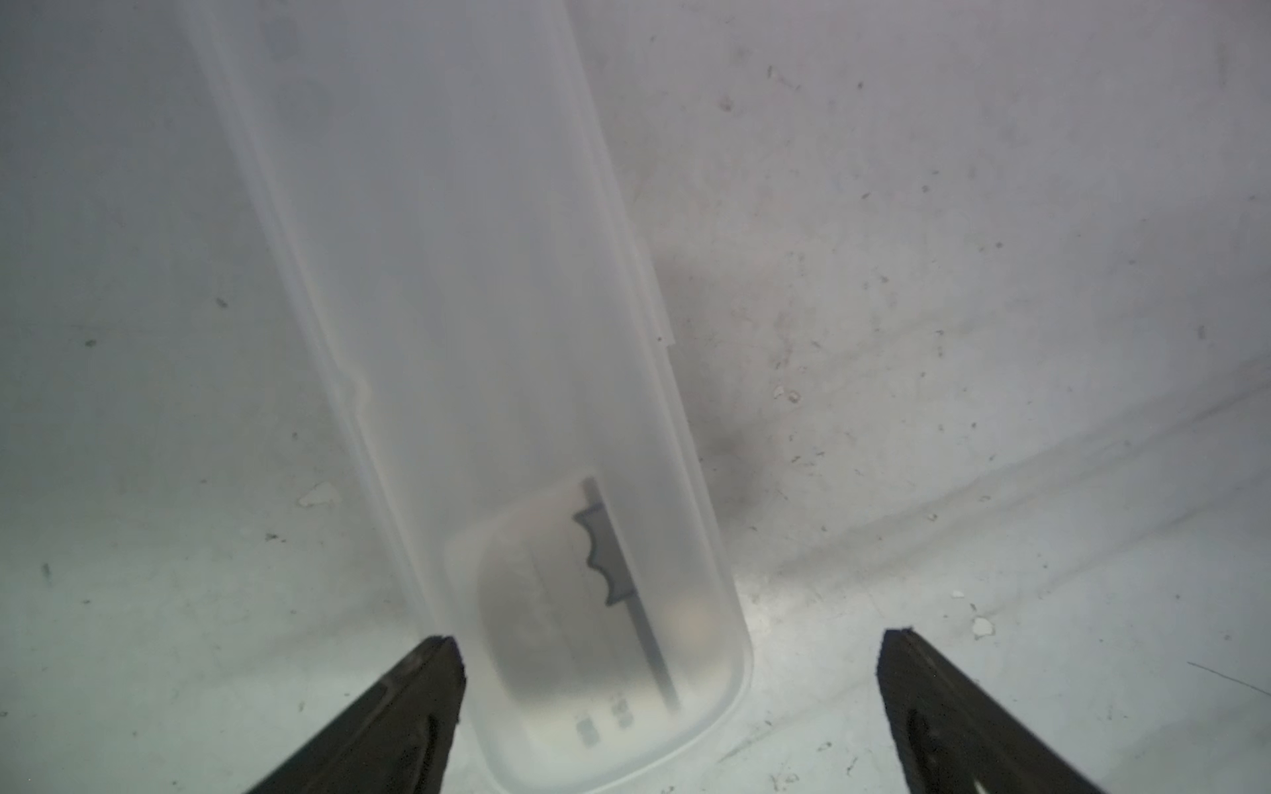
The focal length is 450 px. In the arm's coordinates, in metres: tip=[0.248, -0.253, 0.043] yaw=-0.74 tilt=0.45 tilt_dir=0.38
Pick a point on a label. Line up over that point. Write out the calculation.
Label: pixel (550, 619)
Going straight down, the gripper lands at: (634, 591)
Error right in the image ≈ -0.022 m
Error up in the image ≈ -0.005 m
Image right, in the arm's axes = (cos(yaw), sin(yaw)) = (cos(-0.74), sin(-0.74)) = (0.738, -0.674)
Image up, in the arm's axes = (-sin(yaw), cos(yaw)) = (0.674, 0.738)
Move = error right * image right + error up * image up = -0.022 * (0.738, -0.674) + (-0.005) * (0.674, 0.738) = (-0.020, 0.011) m
Goal = tip + move = (0.248, -0.253) + (-0.020, 0.011) = (0.228, -0.242) m
Distance to move = sqrt((-0.020)^2 + 0.011^2) = 0.023 m
Lined up before the move (within 0.02 m)? 0.023 >= 0.02, so no
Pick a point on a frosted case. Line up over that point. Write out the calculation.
Frosted case: pixel (482, 345)
Going straight down, the gripper lands at: (634, 591)
Error right in the image ≈ -0.038 m
Error up in the image ≈ 0.062 m
Image right, in the arm's axes = (cos(yaw), sin(yaw)) = (cos(-0.74), sin(-0.74)) = (0.738, -0.674)
Image up, in the arm's axes = (-sin(yaw), cos(yaw)) = (0.674, 0.738)
Move = error right * image right + error up * image up = -0.038 * (0.738, -0.674) + 0.062 * (0.674, 0.738) = (0.014, 0.071) m
Goal = tip + move = (0.248, -0.253) + (0.014, 0.071) = (0.262, -0.182) m
Distance to move = sqrt(0.014^2 + 0.071^2) = 0.072 m
Lined up before the move (within 0.02 m)? 0.072 >= 0.02, so no
